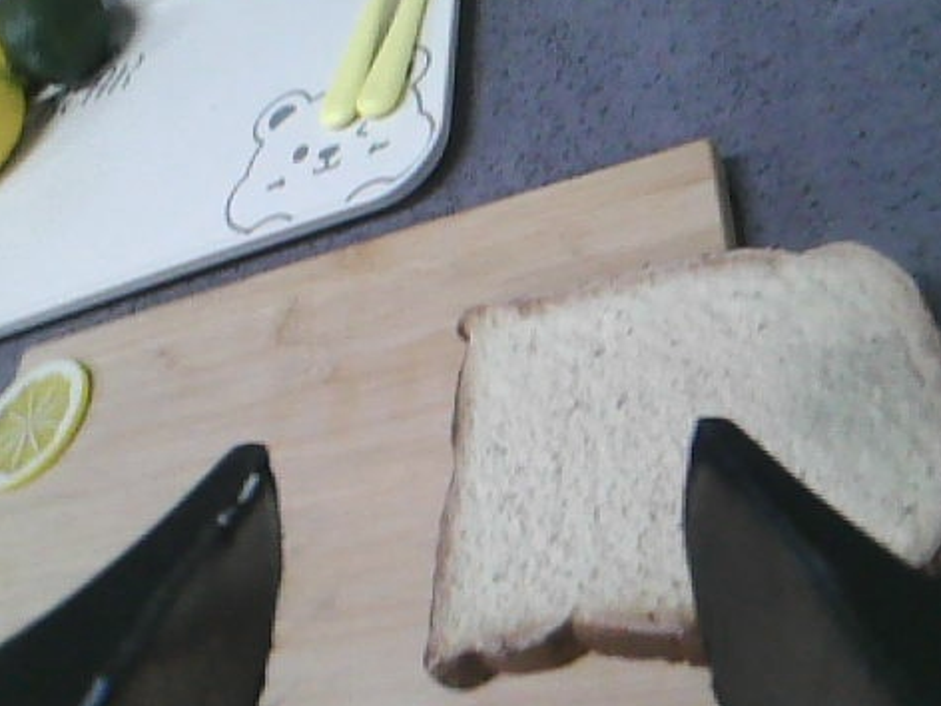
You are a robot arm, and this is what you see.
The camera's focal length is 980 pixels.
axial distance tip to the white tray seen at (190, 160) ... 15.9 inches
the top bread slice seen at (816, 348) offset left or right of the jaws ... 3.4 inches to the right
the top bread slice seen at (816, 348) axial distance ahead of gripper ... 5.2 inches
